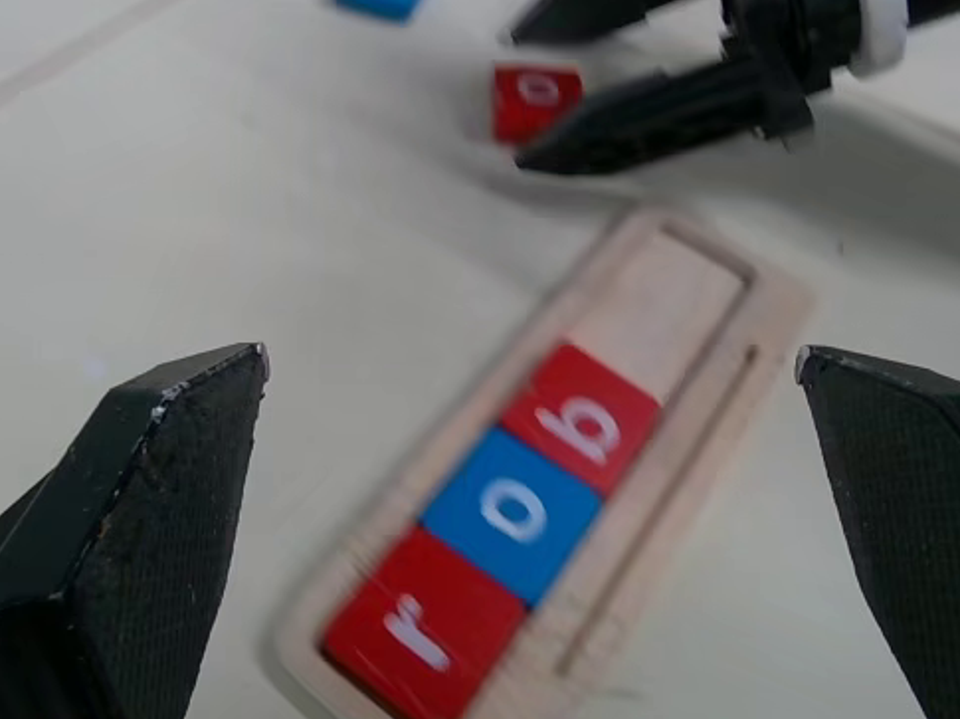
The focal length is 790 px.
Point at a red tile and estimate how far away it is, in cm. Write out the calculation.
Position in the image: (420, 634)
Opposite edges: (374, 697), (480, 571)
Size in pixels = √((480 − 374)² + (697 − 571)²) = 165 px
Real size ≈ 3.2 cm
Distance = focal length × real size ÷ size in pixels = 790 × 3.2 ÷ 165 = 15.3 cm
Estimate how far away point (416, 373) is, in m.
0.20
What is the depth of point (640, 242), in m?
0.23
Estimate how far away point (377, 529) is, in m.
0.17
